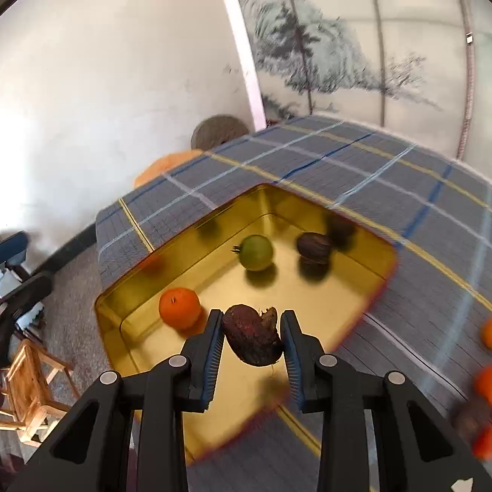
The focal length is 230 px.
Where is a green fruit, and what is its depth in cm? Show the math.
Pixel: (256, 253)
Edges: (245, 237), (266, 269)
Span in the image = sqrt((266 - 245)^2 + (269 - 237)^2) = 38 px
True span: about 3.7 cm
Distance from the camera = focal length * true span / span in the image = 230 * 3.7 / 38 = 22.4 cm
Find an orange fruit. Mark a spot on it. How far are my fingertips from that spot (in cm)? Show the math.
Where the fingertips would meet: at (253, 322), depth: about 12.9 cm
Orange fruit: at (179, 312), depth: about 19.3 cm
Ahead = object depth - fingertip depth = 19.3 - 12.9 = 6.4 cm
Right of the fingertips: about -6.3 cm
Down from the fingertips: about 1.1 cm
Total distance = sqrt(ahead^2 + right^2 + down^2) = sqrt(6.4^2 + (-6.3)^2 + 1.1^2) = 9.0 cm
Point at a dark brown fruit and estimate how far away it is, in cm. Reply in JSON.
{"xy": [314, 248], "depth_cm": 21.3}
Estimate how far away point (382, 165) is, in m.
0.341
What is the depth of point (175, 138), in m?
1.417
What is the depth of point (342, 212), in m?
0.276
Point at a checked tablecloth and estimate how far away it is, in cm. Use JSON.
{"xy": [424, 212], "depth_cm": 25.1}
